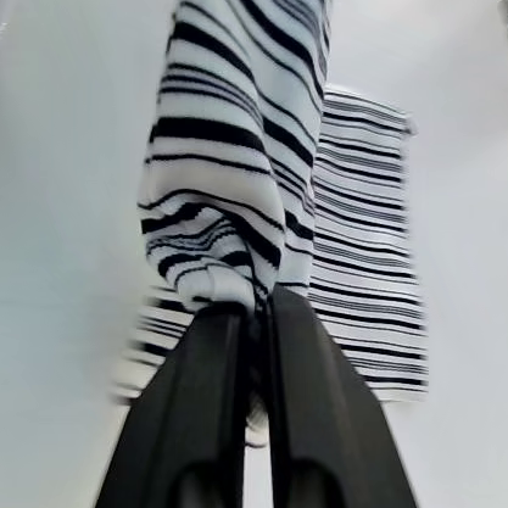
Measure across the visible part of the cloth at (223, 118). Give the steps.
Physical span ≈ 5.2 cm
Endpoints: (156, 113), (320, 127)
Span in the image = √((320 − 156)² + (127 − 113)²) = 165 px
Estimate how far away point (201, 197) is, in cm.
9.6
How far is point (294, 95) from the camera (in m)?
0.12
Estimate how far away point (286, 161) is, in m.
0.11
